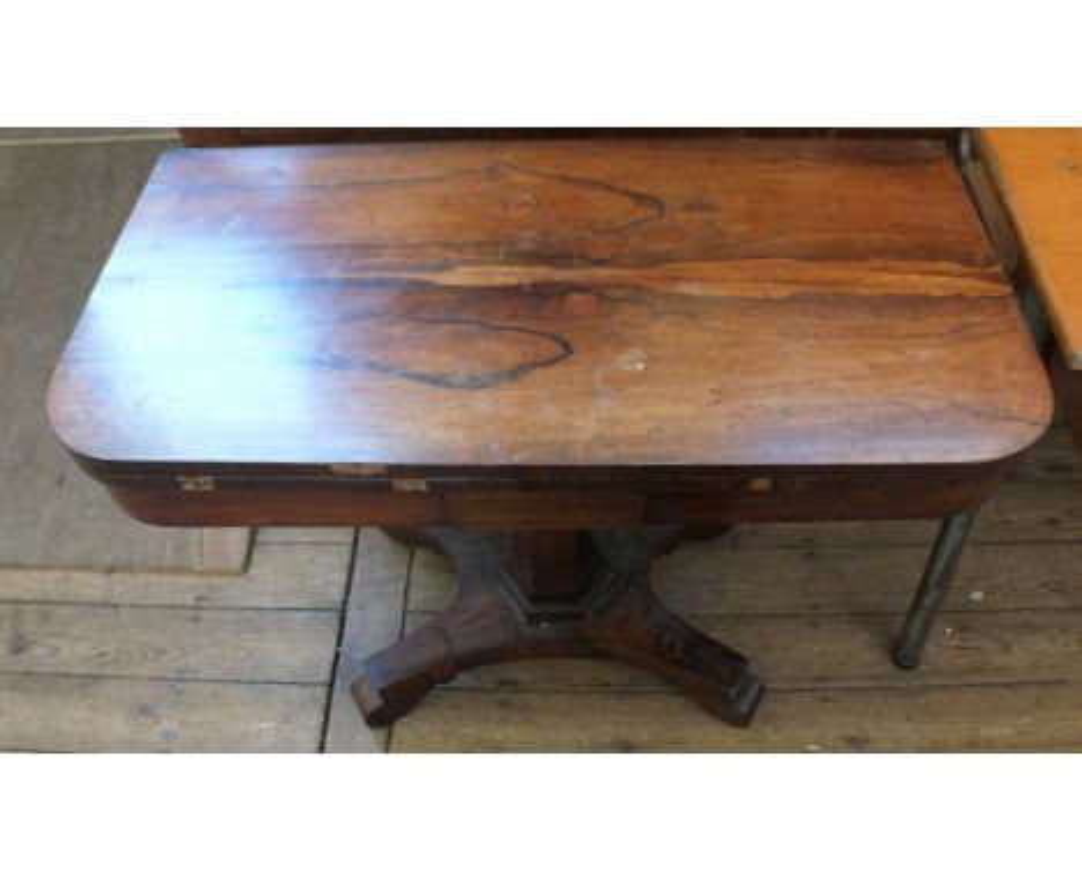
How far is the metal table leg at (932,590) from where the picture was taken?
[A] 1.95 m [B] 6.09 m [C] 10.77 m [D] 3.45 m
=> A
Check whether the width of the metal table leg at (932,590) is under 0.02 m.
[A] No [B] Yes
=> A
